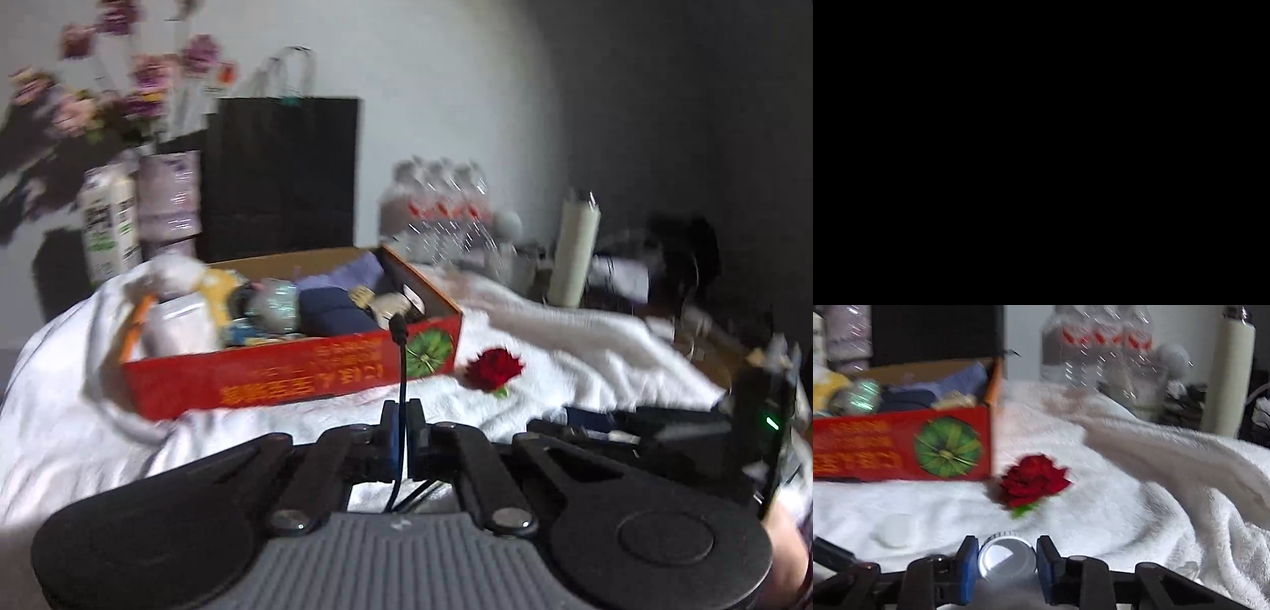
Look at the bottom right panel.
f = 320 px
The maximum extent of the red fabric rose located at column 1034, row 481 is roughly 54 mm.
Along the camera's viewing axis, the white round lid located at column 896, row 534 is 218 mm out.
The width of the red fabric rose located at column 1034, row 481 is 35 mm.
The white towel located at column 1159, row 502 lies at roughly 236 mm from the camera.
